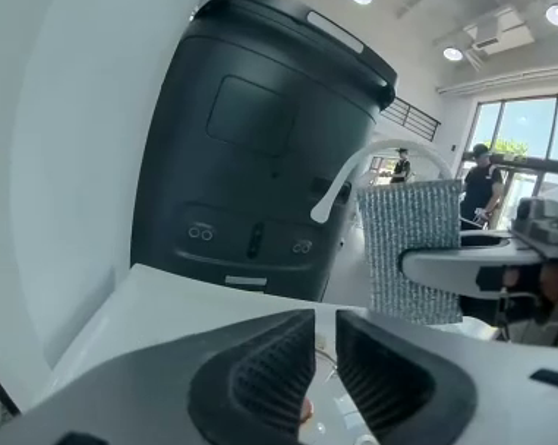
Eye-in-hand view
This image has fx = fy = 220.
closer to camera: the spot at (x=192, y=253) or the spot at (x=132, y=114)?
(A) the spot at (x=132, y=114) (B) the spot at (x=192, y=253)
A
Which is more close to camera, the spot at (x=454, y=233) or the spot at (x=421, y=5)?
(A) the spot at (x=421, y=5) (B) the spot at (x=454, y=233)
B
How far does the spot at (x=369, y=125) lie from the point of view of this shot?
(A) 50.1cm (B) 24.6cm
A
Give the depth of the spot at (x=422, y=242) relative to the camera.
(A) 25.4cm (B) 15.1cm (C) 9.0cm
B
